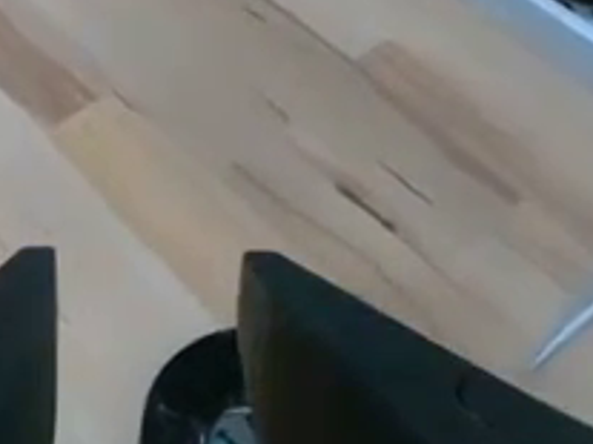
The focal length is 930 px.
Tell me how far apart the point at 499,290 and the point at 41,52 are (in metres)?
0.208

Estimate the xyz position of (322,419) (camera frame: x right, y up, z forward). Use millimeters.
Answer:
(2, -17, 85)

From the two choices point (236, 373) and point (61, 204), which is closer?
point (236, 373)

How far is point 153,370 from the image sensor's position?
0.332 m

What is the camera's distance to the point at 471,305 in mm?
365

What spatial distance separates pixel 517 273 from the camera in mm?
375

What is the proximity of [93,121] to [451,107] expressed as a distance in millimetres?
148

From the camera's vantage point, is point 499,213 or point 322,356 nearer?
point 322,356

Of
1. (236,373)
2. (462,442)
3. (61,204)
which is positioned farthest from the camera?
(61,204)

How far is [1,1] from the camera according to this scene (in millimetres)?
408

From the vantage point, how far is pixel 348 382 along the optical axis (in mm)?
79

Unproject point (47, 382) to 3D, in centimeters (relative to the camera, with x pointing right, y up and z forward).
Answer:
(-2.4, -1.6, 8.9)

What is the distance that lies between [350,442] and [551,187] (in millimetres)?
331

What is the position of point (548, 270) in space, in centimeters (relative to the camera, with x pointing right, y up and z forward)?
(8.9, -1.7, 37.8)

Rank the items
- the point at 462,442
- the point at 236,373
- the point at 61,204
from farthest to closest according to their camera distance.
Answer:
the point at 61,204 → the point at 236,373 → the point at 462,442

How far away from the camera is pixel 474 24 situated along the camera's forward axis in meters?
0.435

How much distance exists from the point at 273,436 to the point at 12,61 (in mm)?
330

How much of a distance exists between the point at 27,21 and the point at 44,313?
0.345 metres

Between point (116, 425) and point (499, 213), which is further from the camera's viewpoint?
point (499, 213)

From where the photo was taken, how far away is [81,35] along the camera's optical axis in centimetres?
40.3

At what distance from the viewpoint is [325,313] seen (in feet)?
0.298

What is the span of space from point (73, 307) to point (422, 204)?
0.141m

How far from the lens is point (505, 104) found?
0.414 meters
